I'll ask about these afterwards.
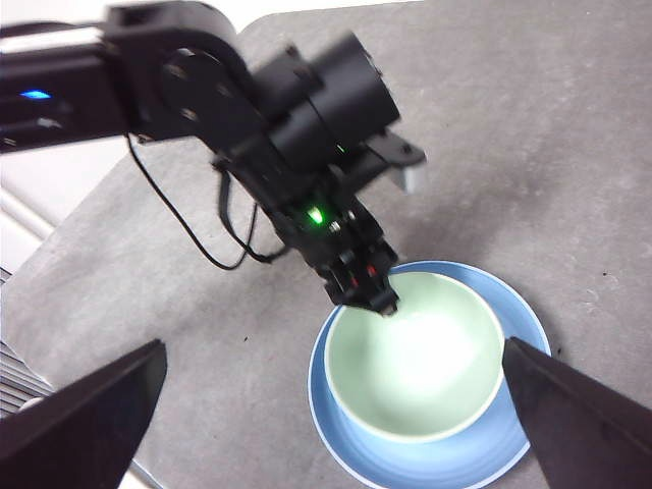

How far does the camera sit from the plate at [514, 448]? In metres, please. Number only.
0.328

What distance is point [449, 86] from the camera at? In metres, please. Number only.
0.615

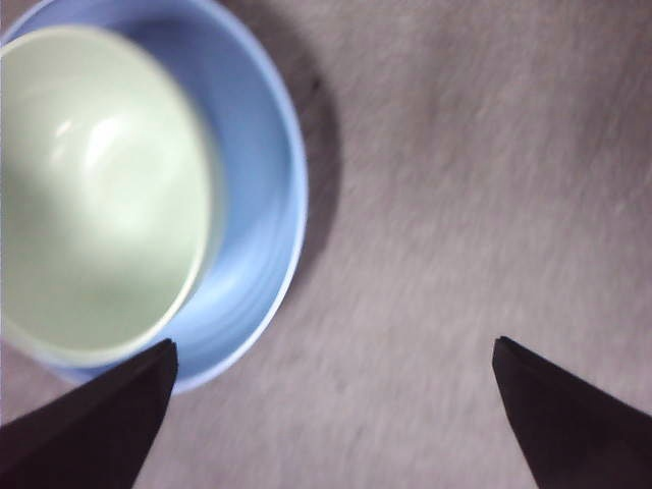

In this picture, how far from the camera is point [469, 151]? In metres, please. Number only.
0.209

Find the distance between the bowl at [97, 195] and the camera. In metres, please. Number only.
0.254

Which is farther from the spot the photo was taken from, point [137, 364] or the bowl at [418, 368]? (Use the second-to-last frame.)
bowl at [418, 368]

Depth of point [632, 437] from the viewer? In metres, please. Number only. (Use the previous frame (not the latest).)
0.075

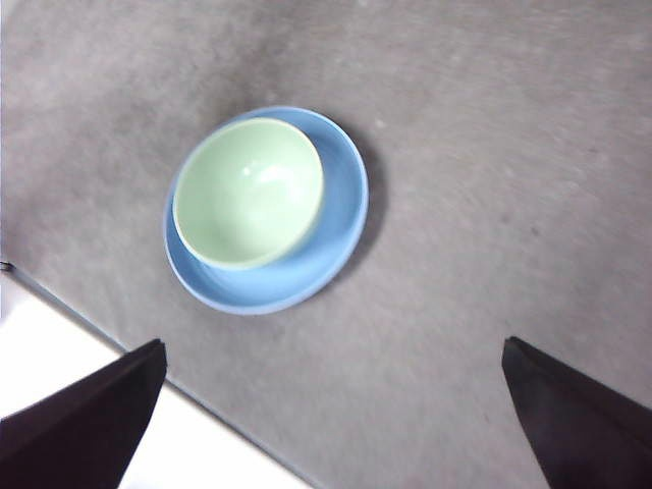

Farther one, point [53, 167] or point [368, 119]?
point [53, 167]

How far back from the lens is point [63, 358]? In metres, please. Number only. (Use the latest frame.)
0.456

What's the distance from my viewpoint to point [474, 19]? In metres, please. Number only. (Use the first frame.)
0.685

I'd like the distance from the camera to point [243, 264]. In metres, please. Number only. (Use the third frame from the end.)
0.557

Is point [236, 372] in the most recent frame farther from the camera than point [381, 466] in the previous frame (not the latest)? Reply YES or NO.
YES

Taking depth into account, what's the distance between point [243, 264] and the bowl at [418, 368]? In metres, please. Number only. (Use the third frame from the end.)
0.255

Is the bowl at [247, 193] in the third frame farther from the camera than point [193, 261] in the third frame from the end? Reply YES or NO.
NO

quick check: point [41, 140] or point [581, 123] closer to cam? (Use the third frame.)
point [581, 123]

